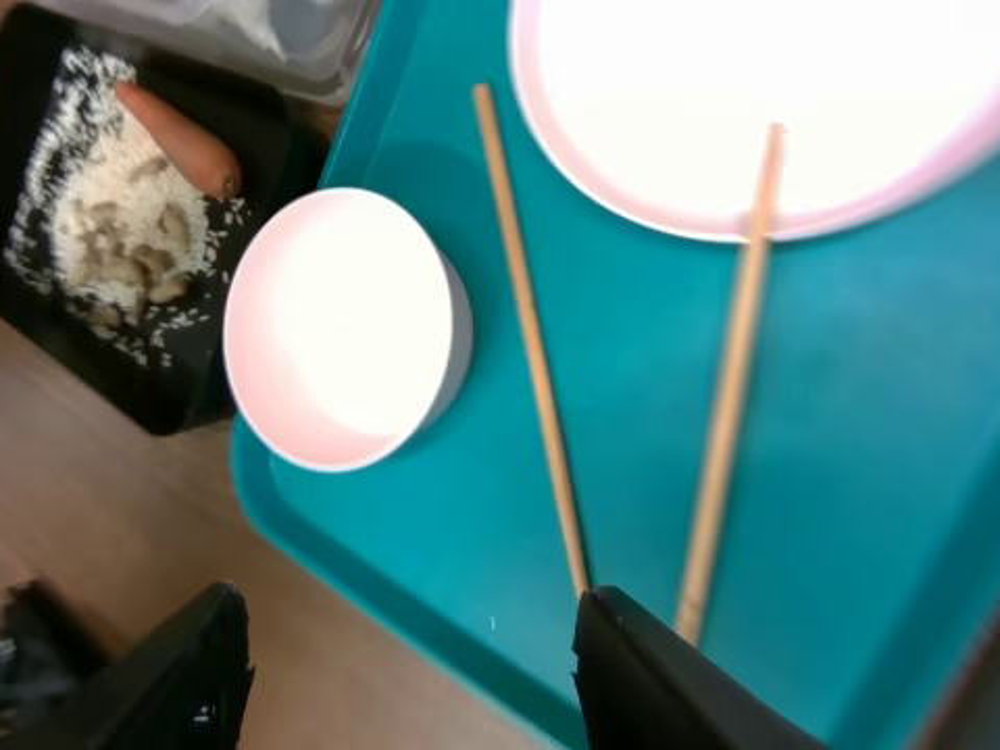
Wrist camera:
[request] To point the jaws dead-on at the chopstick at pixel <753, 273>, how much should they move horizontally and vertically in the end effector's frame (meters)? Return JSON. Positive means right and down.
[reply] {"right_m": 0.114, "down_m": -0.007}
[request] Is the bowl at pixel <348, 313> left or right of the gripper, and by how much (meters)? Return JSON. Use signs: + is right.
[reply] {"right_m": -0.032}
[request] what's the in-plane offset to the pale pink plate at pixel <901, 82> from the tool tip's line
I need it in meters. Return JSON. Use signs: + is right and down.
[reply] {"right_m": 0.165, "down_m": -0.066}
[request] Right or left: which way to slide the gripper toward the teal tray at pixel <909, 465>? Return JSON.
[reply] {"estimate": "right"}
